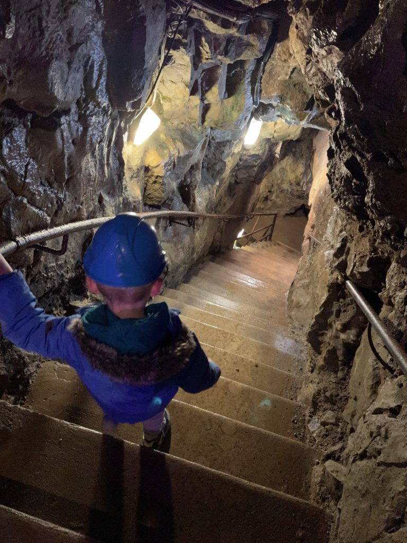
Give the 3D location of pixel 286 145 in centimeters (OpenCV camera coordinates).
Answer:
(304, -464, 1221)

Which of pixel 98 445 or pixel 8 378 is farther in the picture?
pixel 8 378

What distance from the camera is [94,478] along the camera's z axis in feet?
6.39

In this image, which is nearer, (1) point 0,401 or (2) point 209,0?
(1) point 0,401

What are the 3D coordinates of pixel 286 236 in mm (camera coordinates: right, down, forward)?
(3837, -1620, 15305)

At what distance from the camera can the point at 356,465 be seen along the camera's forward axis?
205 centimetres

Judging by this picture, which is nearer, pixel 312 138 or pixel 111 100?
pixel 111 100

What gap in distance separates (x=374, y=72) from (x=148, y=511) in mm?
3223

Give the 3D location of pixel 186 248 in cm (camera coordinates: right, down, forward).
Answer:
(-35, -47, 690)

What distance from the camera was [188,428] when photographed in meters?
2.79

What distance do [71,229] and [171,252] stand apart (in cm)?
356

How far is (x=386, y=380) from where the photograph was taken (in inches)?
86.7

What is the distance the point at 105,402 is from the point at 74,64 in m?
2.57

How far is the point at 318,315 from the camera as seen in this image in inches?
156

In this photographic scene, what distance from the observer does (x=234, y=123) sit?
19.9ft

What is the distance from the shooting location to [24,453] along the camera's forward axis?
201cm

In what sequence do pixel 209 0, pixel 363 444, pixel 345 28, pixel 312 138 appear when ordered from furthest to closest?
pixel 312 138 > pixel 209 0 > pixel 345 28 > pixel 363 444

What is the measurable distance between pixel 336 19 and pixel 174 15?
5.91 ft

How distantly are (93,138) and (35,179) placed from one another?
893mm

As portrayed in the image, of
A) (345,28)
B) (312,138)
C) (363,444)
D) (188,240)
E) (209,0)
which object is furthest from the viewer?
(312,138)

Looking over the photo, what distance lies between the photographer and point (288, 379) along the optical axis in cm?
408

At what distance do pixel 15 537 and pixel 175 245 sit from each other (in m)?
5.18

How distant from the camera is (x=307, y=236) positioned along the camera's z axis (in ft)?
23.8
